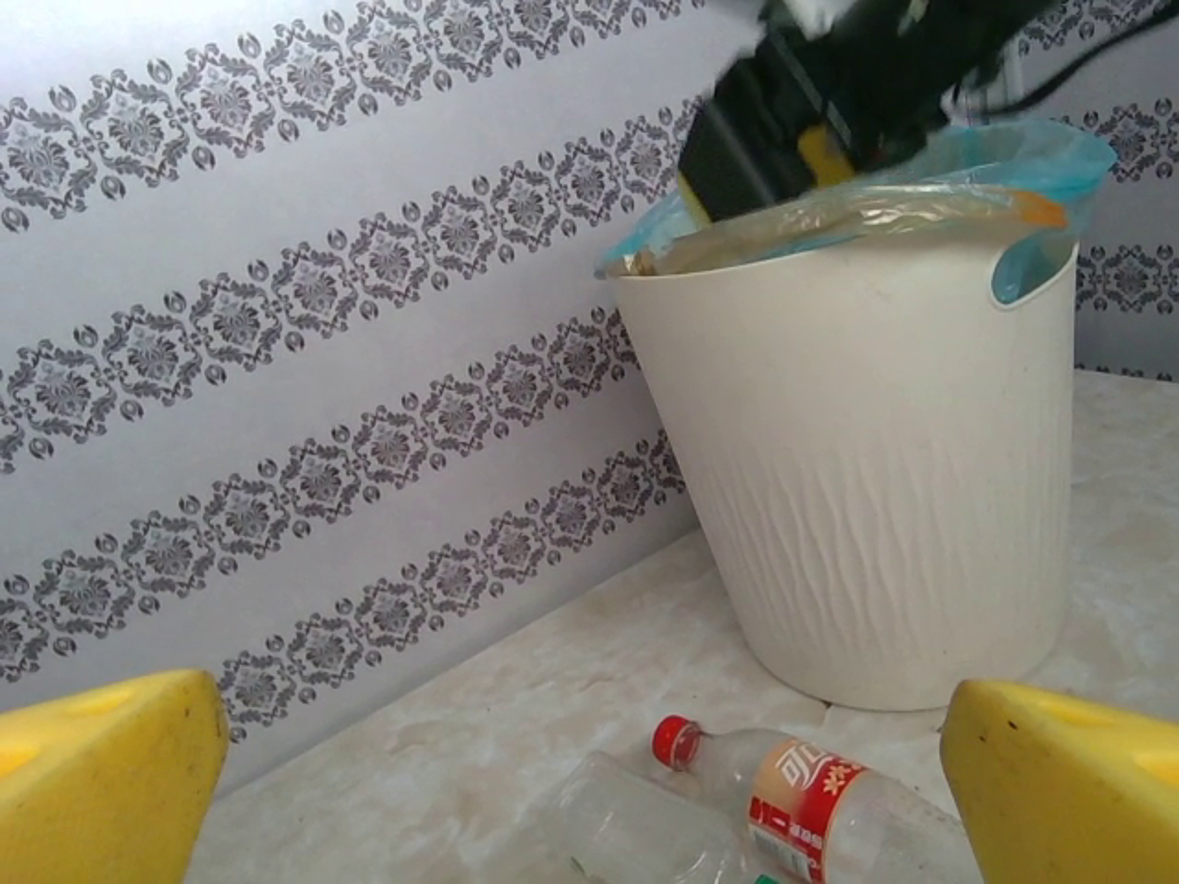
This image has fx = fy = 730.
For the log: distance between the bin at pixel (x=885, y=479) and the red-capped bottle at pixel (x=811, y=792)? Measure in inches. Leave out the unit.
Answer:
6.2
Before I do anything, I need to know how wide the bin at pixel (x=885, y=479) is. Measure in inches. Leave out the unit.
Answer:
8.4
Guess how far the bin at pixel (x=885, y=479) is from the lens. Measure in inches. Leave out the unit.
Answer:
14.3
